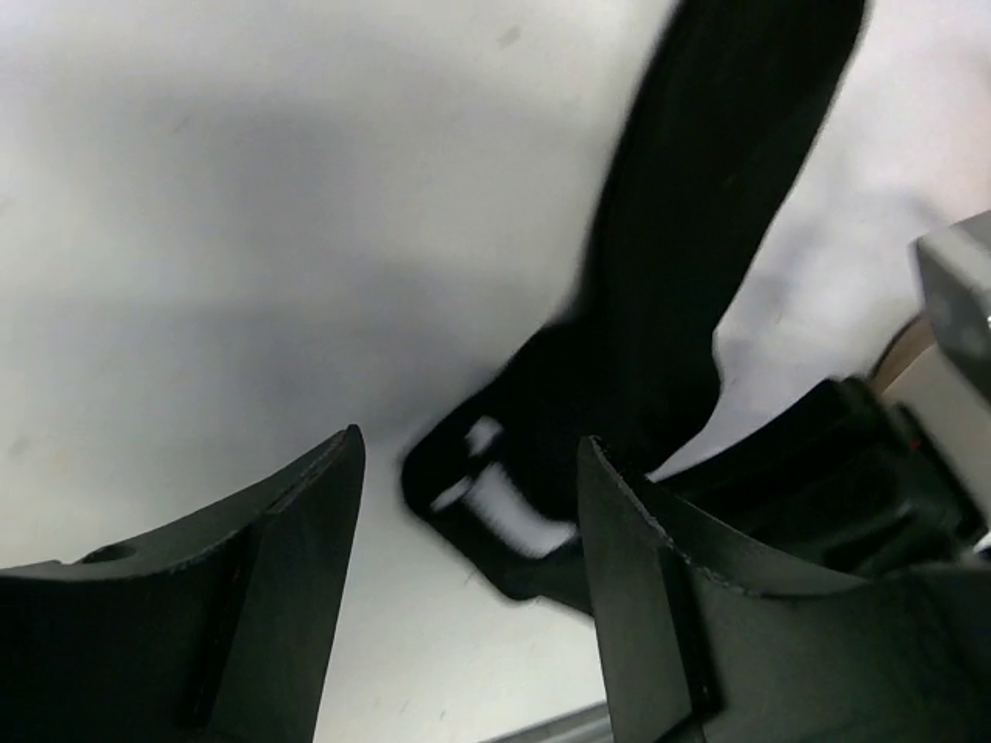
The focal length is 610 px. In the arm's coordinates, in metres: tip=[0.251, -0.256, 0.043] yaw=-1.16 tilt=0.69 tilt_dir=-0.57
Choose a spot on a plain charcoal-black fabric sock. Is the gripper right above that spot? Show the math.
Plain charcoal-black fabric sock: pixel (740, 78)
Spot straight below the gripper: (406, 387)
Offset right in the picture ≈ 0.109 m
Offset up in the picture ≈ 0.078 m
Picture right, in the arm's axes = (cos(yaw), sin(yaw)) = (cos(-1.16), sin(-1.16)) = (0.399, -0.917)
Picture up, in the arm's axes = (-sin(yaw), cos(yaw)) = (0.917, 0.399)
Move = offset right × picture right + offset up × picture up = 0.109 × (0.399, -0.917) + 0.078 × (0.917, 0.399) = (0.115, -0.069) m
New position = tip + move = (0.251, -0.256) + (0.115, -0.069) = (0.366, -0.325) m
Distance to move = √(0.115² + (-0.069)²) = 0.134 m
Lined up (within 0.02 m)? 0.134 ≥ 0.02, so no
